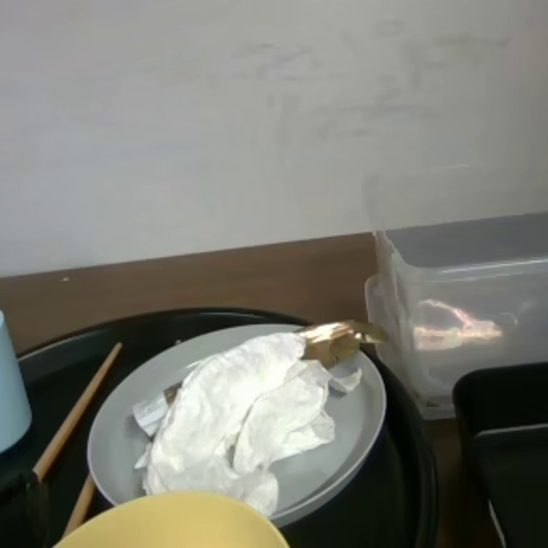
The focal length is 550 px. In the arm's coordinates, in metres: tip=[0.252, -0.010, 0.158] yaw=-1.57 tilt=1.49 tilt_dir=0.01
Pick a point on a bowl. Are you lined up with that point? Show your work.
Bowl: at (173, 547)
Going straight down, the gripper lands: below the image
Offset right in the image ≈ -0.079 m
Offset up in the image ≈ 0.102 m
Image right, in the arm's axes = (cos(yaw), sin(yaw)) = (cos(-1.57), sin(-1.57)) = (0.001, -1.000)
Image up, in the arm's axes = (-sin(yaw), cos(yaw)) = (1.000, 0.001)
Move = offset right × image right + offset up × image up = -0.079 × (0.001, -1.000) + 0.102 × (1.000, 0.001) = (0.102, 0.079) m
New position = tip + move = (0.252, -0.010) + (0.102, 0.079) = (0.354, 0.069) m
Distance to move = √(0.102² + 0.079²) = 0.129 m
Lined up (within 0.02 m)? 0.129 ≥ 0.02, so no
